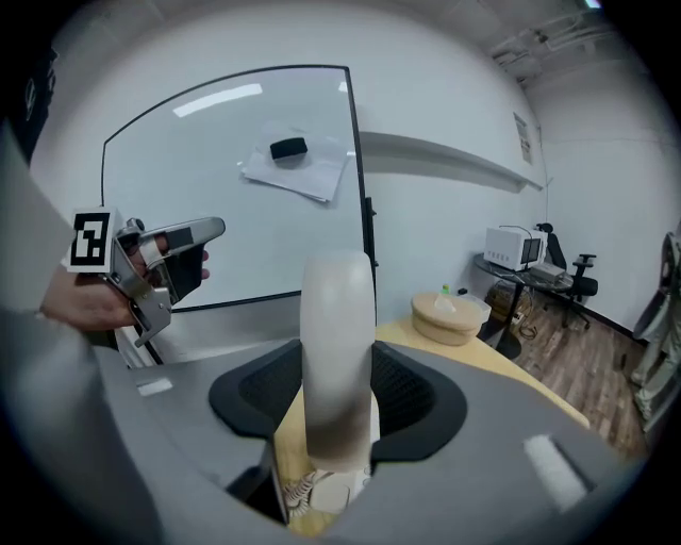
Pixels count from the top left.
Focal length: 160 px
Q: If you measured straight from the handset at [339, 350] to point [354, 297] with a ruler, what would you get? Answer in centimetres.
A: 3.3 centimetres
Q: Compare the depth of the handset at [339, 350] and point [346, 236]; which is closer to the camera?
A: The handset at [339, 350]
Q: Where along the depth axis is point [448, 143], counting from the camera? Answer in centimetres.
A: 70.6 centimetres
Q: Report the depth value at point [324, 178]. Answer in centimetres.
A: 49.3 centimetres
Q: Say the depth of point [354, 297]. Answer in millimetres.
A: 96 millimetres
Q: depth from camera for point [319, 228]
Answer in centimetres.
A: 54.2 centimetres
